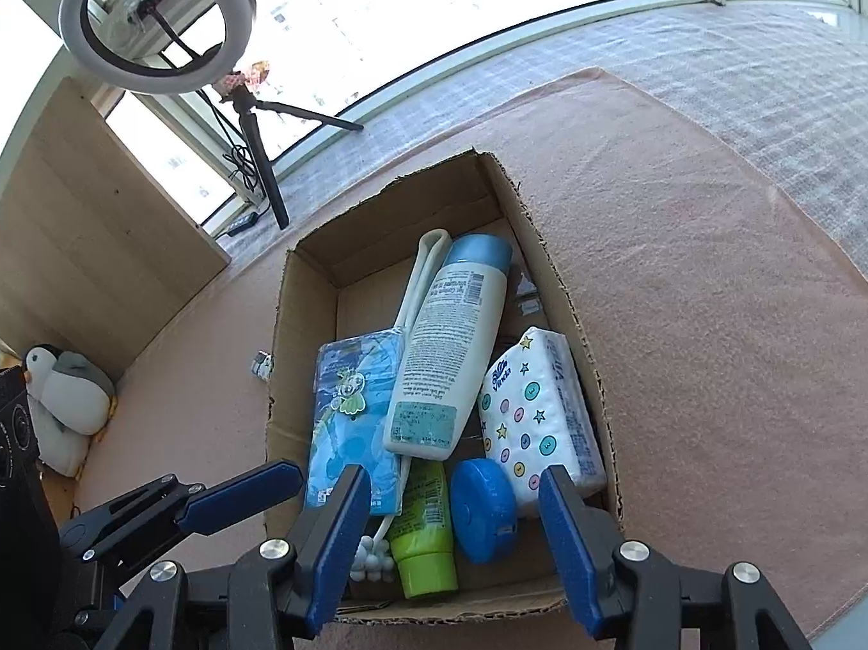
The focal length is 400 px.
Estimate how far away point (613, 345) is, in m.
0.213
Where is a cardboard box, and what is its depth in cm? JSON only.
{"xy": [346, 273], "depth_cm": 31.2}
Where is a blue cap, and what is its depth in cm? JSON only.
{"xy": [488, 250], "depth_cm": 23.3}
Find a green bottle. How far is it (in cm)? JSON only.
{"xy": [420, 535], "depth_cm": 18.1}
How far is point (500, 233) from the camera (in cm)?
27.5
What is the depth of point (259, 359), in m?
0.331
